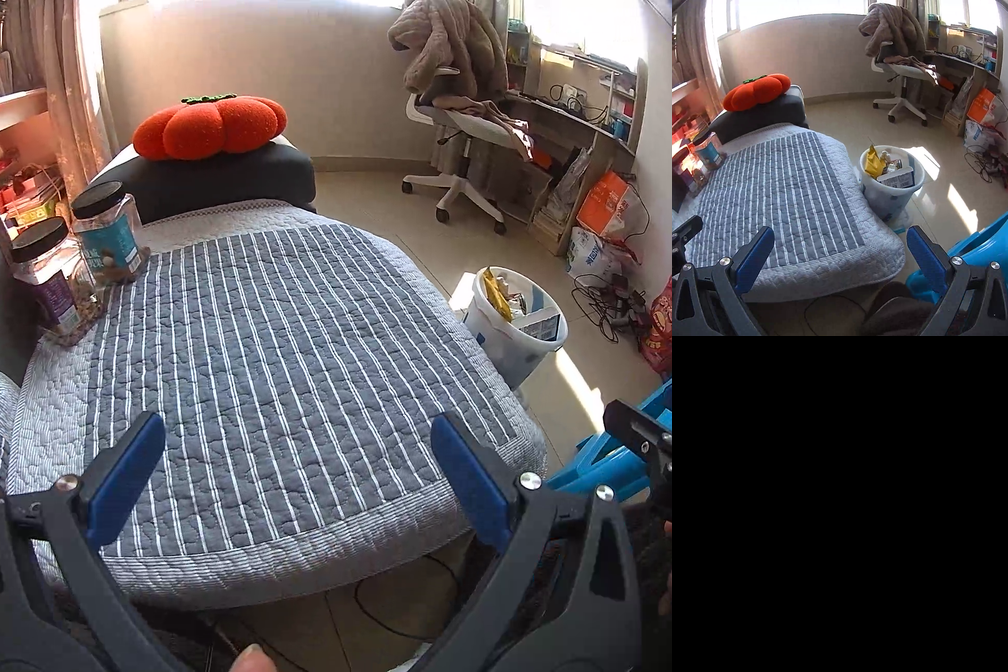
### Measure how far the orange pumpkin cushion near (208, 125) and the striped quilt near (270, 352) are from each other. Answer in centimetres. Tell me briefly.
Around 46.9 cm.

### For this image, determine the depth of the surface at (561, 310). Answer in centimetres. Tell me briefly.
Looks like 99.2 cm.

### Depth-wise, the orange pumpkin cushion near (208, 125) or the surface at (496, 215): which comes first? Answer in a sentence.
The orange pumpkin cushion near (208, 125) is nearer.

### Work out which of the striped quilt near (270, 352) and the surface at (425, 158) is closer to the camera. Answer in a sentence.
Pretty sure it's the striped quilt near (270, 352).

